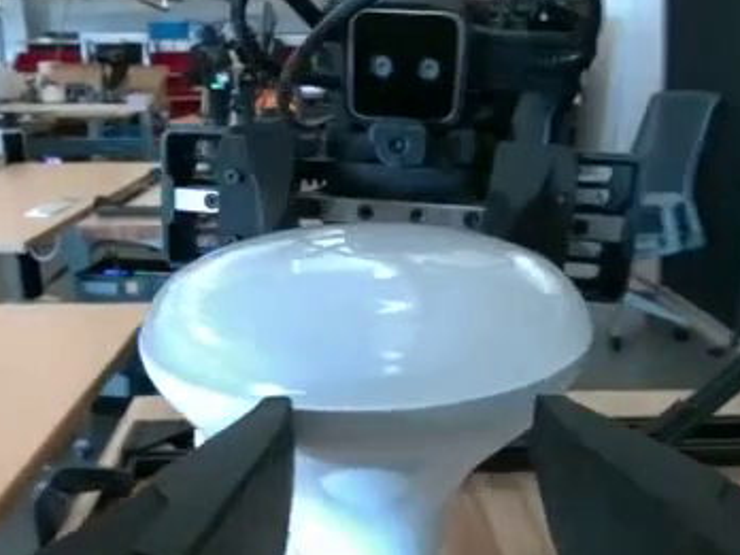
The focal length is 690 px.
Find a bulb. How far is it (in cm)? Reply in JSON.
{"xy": [411, 326], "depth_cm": 13.8}
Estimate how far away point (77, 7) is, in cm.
507.5
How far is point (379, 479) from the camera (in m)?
0.13
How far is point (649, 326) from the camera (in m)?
3.31
